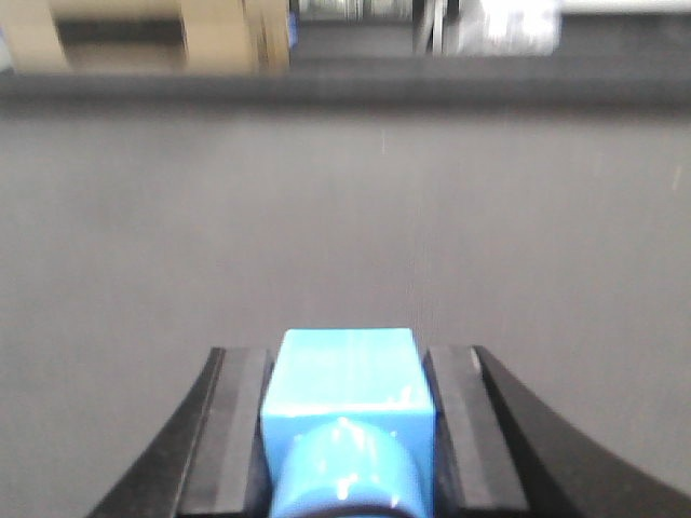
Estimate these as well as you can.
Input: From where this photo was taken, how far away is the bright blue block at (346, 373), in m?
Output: 0.102 metres
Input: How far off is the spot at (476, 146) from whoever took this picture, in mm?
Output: 803 millimetres
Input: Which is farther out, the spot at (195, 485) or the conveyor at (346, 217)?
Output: The conveyor at (346, 217)
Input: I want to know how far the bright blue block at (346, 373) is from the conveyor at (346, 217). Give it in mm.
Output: 556 millimetres
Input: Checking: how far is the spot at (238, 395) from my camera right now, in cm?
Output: 9.6 centimetres
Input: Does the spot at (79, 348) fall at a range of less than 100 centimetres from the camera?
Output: Yes
